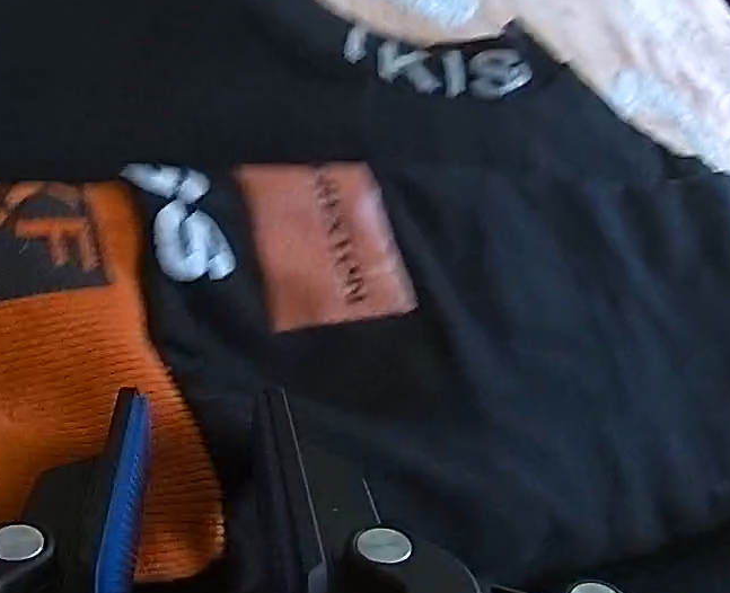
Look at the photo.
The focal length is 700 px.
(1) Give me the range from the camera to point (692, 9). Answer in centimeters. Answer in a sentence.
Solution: From where the picture was taken, point (692, 9) is about 53.4 cm away.
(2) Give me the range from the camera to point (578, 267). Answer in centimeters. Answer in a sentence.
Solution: From where the picture was taken, point (578, 267) is about 23.4 cm away.
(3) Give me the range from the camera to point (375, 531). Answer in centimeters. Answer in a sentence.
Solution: From where the picture was taken, point (375, 531) is about 8.4 cm away.
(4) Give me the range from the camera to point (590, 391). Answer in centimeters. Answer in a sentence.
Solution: From where the picture was taken, point (590, 391) is about 21.1 cm away.
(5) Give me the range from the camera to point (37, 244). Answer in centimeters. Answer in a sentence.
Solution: From where the picture was taken, point (37, 244) is about 12.9 cm away.
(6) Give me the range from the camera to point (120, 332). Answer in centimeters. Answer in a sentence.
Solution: From where the picture was taken, point (120, 332) is about 13.4 cm away.
